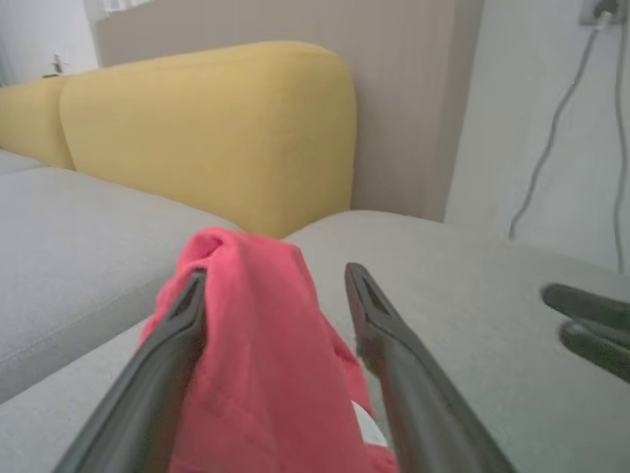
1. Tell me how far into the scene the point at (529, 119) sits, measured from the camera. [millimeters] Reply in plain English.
The estimated depth of the point at (529, 119) from the camera is 859 mm.
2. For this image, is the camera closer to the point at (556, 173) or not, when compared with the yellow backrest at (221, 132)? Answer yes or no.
No.
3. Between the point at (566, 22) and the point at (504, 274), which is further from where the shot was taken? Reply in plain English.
Of the point at (504, 274) and the point at (566, 22), the camera is farther from the point at (566, 22).
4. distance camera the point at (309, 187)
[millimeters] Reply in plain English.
The point at (309, 187) appears at a camera distance of 701 mm.
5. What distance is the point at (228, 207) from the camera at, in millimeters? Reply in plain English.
The distance from the camera to the point at (228, 207) is 738 mm.
